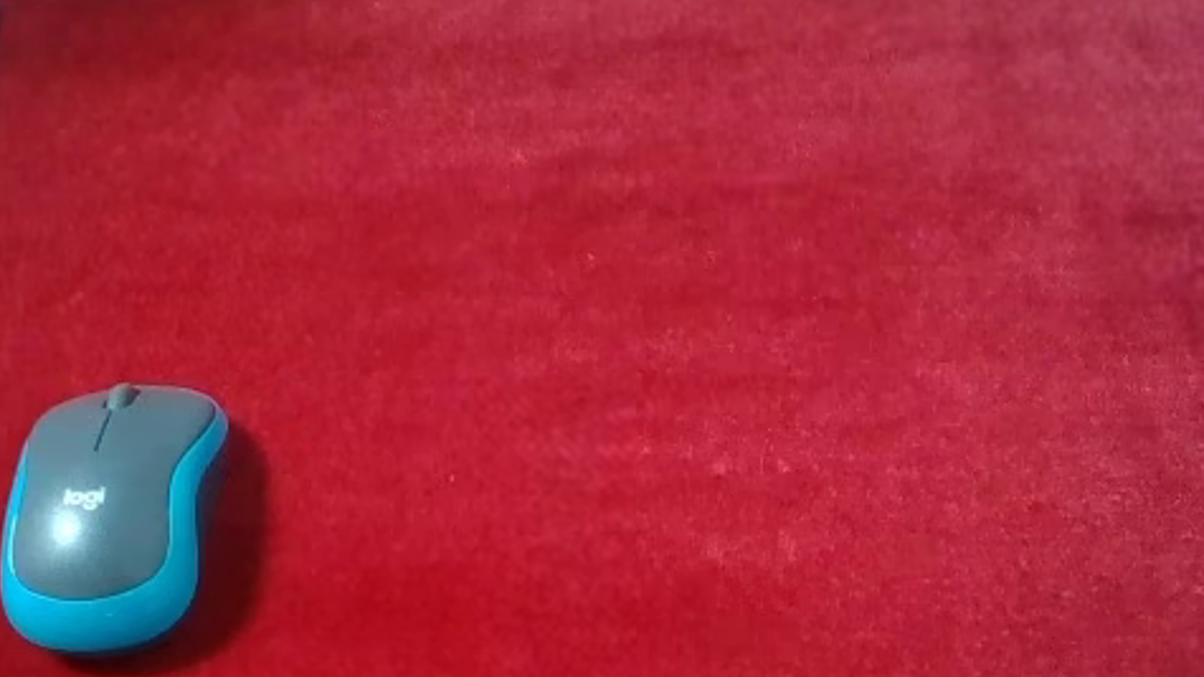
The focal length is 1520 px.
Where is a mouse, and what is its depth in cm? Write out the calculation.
Location: (115, 467)
Opposite edges: (11, 499), (200, 535)
Size in pixels = √((200 - 11)² + (535 - 499)²) = 192 px
Physical size ≈ 5.4 cm
Distance from the camera = focal length × physical size / size in pixels = 1520 × 5.4 / 192 = 42.8 cm
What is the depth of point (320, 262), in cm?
52.2
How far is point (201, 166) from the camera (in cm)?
56.1
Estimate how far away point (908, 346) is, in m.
0.471
